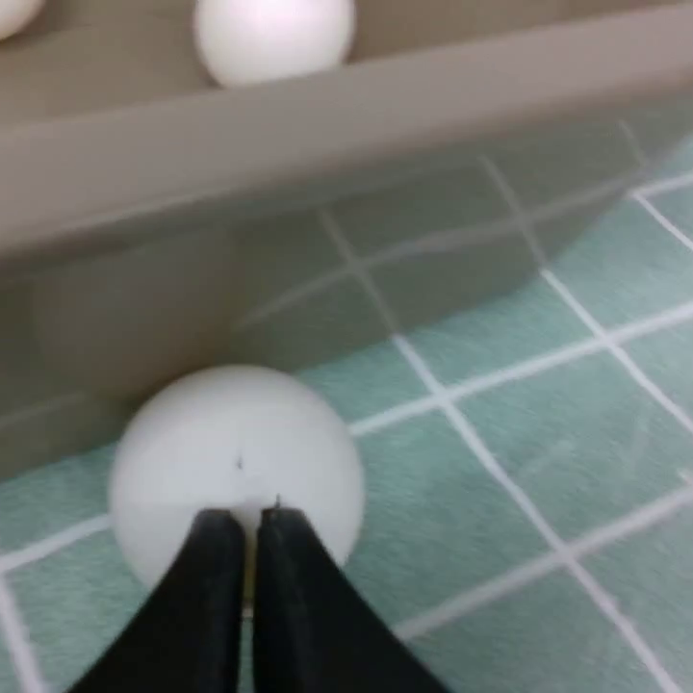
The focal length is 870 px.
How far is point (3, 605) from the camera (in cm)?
13.7
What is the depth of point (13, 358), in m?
0.104
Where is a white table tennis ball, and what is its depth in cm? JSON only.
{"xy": [266, 39], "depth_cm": 20.6}
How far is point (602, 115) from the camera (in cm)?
9.1
